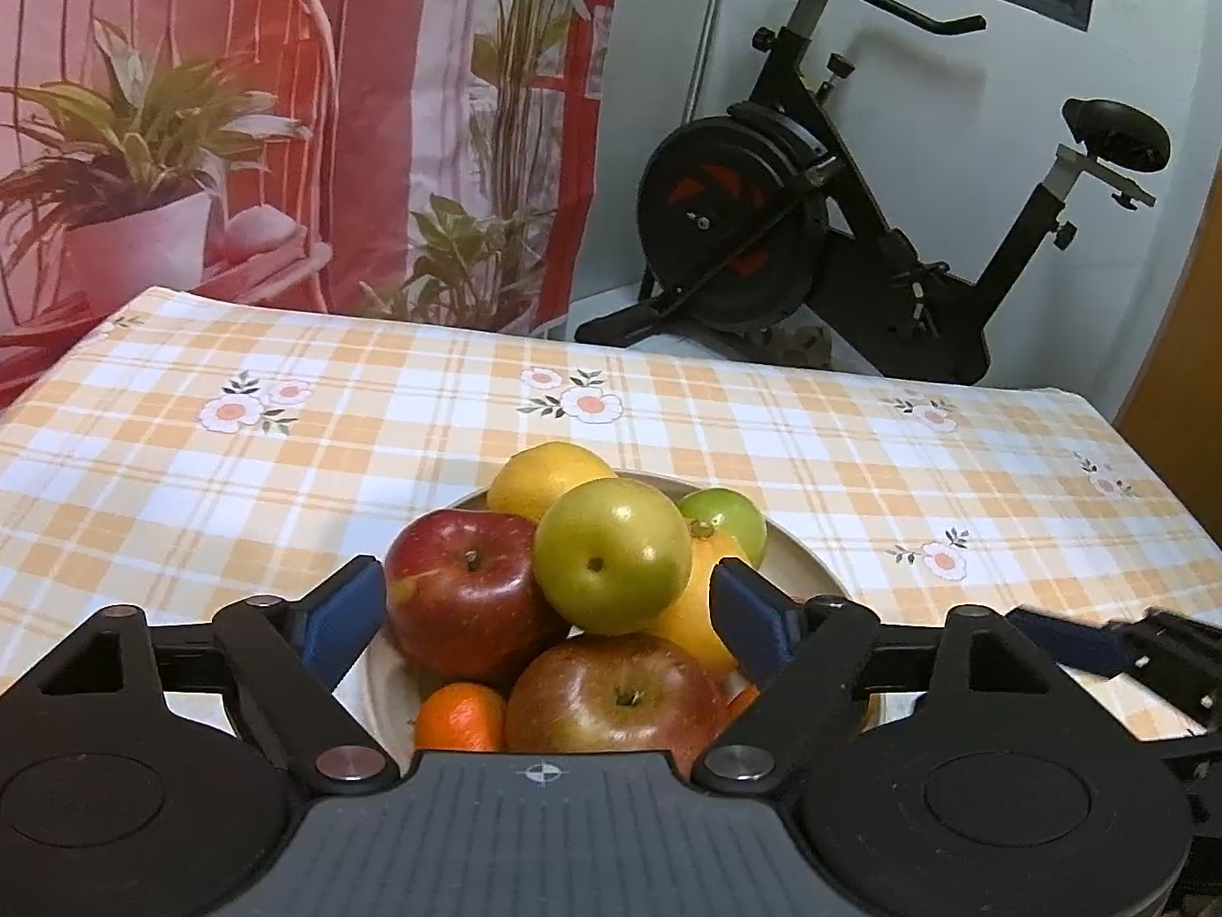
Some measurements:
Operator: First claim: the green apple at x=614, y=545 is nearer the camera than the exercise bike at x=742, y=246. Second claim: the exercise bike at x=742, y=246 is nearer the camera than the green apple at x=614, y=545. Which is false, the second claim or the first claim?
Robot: the second claim
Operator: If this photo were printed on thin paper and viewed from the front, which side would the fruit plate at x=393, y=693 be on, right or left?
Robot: left
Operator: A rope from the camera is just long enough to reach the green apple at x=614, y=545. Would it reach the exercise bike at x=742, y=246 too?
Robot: no
